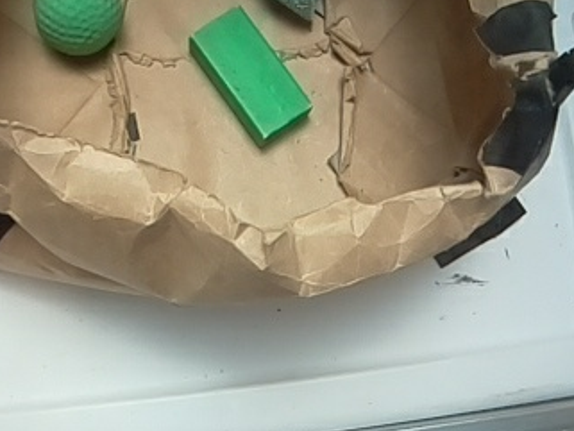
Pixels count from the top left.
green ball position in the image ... 75,6
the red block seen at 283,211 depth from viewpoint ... Not in frame.
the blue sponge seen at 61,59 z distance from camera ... No blue sponge visible.
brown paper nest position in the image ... 211,226
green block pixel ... 251,76
